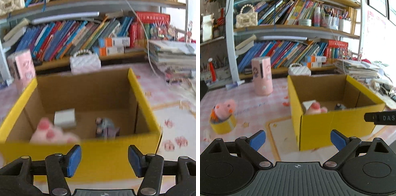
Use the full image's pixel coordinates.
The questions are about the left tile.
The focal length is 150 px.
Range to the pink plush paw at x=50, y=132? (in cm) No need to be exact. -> 25 centimeters
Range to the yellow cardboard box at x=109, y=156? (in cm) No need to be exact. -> 18 centimeters
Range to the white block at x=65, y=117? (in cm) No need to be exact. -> 35 centimeters
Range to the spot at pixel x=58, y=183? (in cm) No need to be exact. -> 6 centimeters
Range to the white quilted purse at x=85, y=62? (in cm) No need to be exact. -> 60 centimeters
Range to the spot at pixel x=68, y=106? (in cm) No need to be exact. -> 39 centimeters
